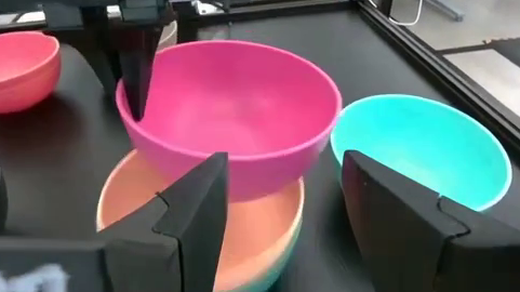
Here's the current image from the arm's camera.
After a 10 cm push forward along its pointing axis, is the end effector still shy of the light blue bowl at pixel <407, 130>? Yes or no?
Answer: Yes.
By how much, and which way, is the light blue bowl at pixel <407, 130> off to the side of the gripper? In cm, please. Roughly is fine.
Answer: Right: 16 cm.
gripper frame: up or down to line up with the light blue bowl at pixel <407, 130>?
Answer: Down.
